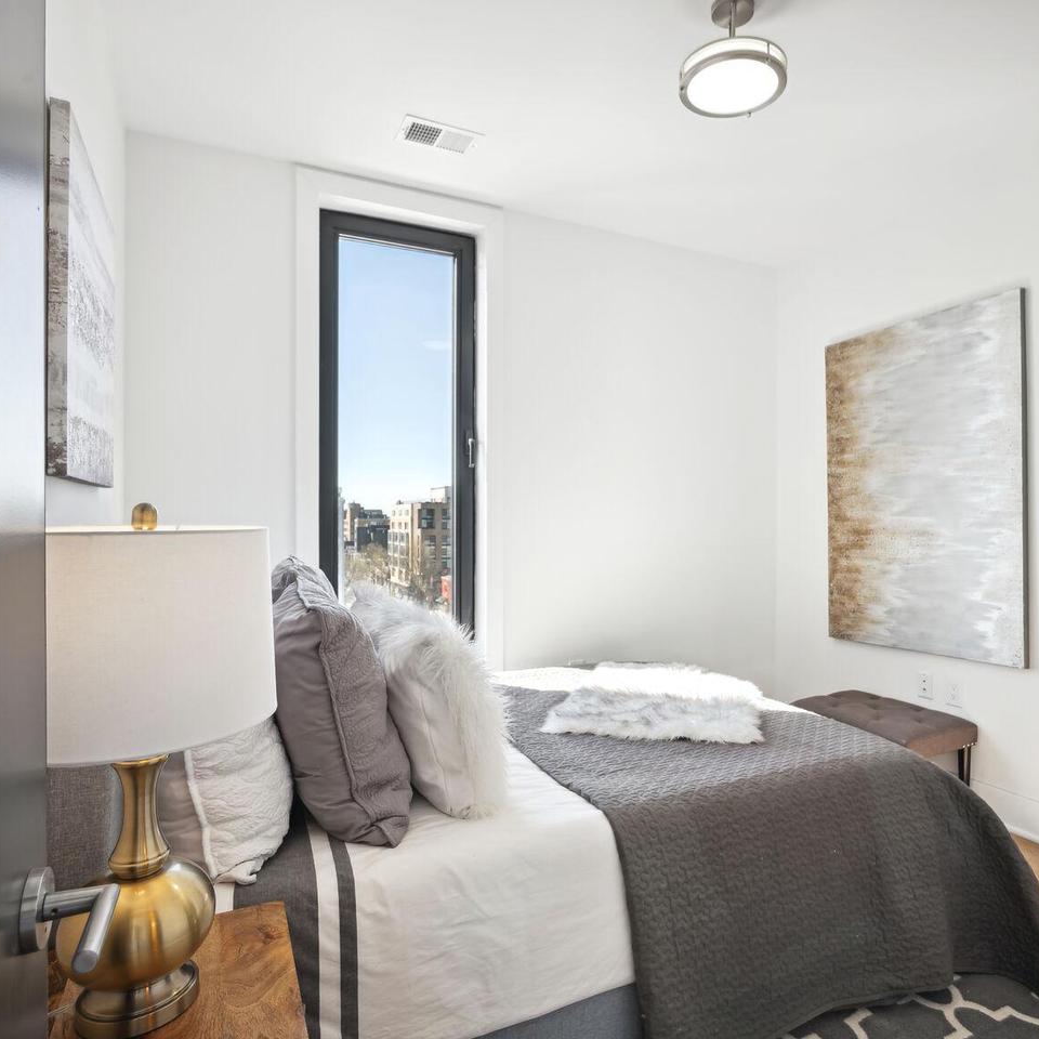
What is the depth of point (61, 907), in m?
0.503
